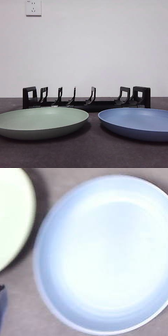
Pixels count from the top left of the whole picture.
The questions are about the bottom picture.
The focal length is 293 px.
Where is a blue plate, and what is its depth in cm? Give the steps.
Location: (110, 252)
Edges: (111, 175), (111, 334)
Apparent size = 334 - 175 = 159 px
True size ≈ 20.4 cm
Distance from the camera = focal length × true size / apparent size = 293 × 20.4 / 159 = 37.6 cm
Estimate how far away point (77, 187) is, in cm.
41.0
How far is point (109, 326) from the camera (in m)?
0.349
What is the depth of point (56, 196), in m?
0.436
